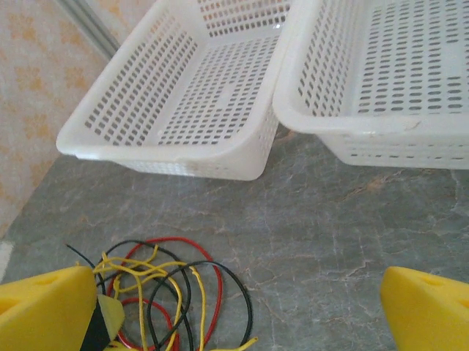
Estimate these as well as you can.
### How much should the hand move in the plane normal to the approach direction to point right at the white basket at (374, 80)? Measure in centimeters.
Shift 15 centimeters to the right and 3 centimeters up.

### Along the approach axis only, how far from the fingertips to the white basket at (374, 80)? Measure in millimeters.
Estimated 264 millimeters.

